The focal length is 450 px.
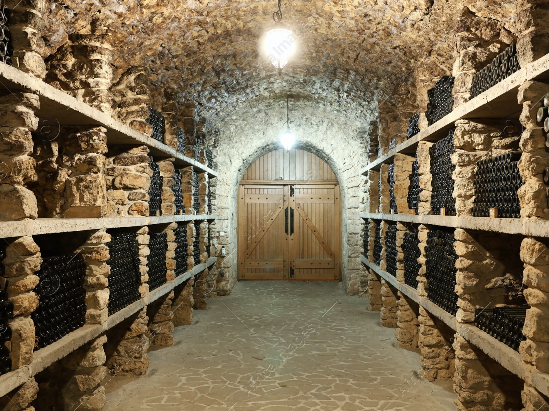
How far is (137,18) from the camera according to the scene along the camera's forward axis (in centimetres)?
514

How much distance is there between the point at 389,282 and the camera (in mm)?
7221

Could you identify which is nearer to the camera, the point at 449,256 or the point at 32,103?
the point at 32,103

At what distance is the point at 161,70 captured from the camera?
6.61 m

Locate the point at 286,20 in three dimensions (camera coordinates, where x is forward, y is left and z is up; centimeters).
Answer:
(615, -16, 255)

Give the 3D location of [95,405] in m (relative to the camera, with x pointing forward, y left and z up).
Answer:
(4.34, 1.74, -1.94)

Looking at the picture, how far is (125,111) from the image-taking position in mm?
5619

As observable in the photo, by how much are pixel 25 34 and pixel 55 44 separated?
153 cm

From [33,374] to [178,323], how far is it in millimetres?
4774

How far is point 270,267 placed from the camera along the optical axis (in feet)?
41.4

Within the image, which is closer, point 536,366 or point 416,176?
point 536,366

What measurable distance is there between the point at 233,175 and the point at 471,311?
787cm

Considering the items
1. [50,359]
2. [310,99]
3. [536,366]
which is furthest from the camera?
[310,99]

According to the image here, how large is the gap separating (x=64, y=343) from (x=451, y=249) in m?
3.87

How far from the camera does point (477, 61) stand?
14.2 ft

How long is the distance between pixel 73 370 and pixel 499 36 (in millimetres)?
5221

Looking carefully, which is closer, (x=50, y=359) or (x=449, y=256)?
(x=50, y=359)

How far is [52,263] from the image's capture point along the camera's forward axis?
395 centimetres

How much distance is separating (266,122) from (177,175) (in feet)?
12.5

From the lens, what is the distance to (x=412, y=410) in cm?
440

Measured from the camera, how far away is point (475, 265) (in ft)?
13.8

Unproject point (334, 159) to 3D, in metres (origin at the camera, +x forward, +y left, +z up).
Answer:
(11.07, -1.50, 1.14)

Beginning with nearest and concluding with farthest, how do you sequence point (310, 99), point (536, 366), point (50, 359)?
point (536, 366), point (50, 359), point (310, 99)
